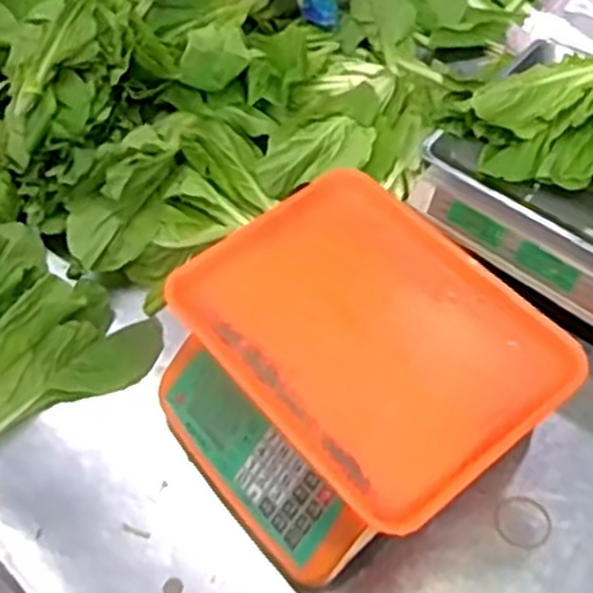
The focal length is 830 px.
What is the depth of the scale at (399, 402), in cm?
73.0
